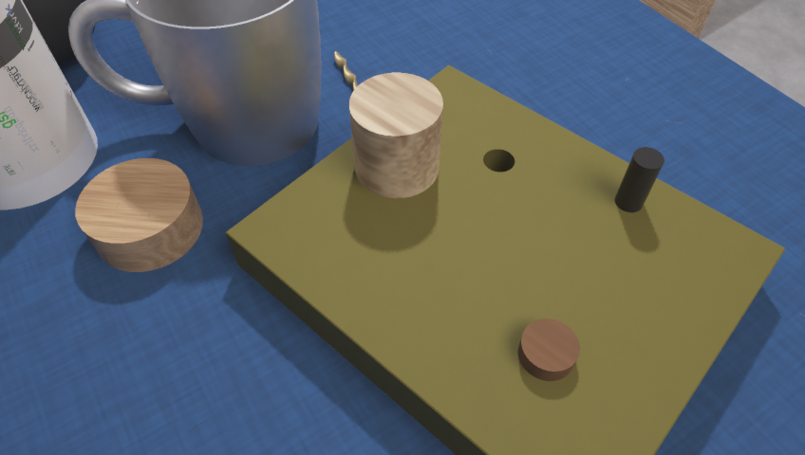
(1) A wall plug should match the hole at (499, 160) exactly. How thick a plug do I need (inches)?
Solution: 0.6
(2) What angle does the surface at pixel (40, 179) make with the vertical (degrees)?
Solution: 1
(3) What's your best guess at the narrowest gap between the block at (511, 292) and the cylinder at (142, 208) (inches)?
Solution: 1.0
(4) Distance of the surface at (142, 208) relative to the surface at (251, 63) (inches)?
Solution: 3.1
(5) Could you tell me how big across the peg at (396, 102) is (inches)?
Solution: 1.5
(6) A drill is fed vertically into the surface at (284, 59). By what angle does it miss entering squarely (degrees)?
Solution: 88
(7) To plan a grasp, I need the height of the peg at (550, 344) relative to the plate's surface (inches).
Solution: 0.3
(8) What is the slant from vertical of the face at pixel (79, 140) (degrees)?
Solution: 1
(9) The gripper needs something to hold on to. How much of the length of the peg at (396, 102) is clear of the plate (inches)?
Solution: 1.5
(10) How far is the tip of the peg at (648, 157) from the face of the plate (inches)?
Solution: 1.1
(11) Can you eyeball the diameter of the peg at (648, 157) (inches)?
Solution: 0.5
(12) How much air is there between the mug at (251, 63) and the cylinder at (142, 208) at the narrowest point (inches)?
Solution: 0.9
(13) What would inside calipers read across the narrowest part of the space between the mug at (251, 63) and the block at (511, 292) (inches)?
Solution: 1.1
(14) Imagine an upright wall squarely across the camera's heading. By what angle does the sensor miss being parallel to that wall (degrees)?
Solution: 53
